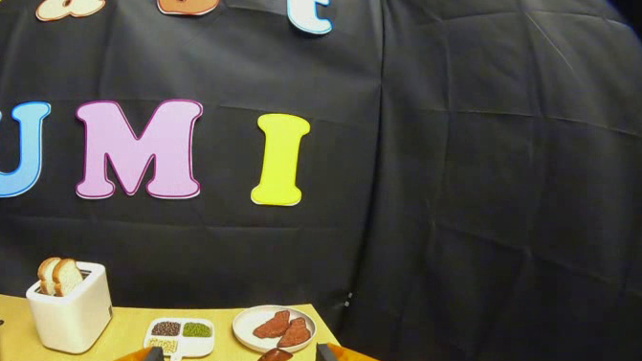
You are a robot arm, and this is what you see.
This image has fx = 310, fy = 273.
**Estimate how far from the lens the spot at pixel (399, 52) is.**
About 42.1 inches from the camera.

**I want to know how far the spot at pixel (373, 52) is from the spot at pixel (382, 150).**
Roughly 17.6 inches.

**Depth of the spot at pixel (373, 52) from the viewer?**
The camera is 43.8 inches from the spot at pixel (373, 52).

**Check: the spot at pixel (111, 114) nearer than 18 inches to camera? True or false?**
False

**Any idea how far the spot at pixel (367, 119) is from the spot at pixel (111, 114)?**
That's roughly 33.2 inches.

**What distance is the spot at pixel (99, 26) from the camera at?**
It's about 25.7 inches away.

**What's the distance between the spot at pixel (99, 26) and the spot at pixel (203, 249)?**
Around 34.5 inches.

